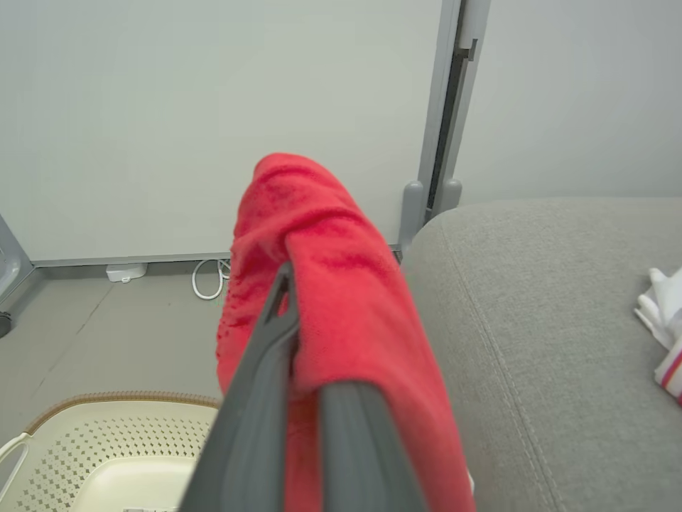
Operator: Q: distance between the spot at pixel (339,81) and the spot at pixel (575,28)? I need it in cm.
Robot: around 39.8 cm
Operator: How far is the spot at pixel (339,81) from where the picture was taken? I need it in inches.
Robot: around 24.2 in
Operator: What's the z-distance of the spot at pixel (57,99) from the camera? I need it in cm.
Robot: around 57.8 cm
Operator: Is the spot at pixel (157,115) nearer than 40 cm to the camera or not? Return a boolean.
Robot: false
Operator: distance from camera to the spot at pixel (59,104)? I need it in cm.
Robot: around 58.4 cm
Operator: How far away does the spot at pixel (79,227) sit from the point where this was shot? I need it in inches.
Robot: around 29.3 in
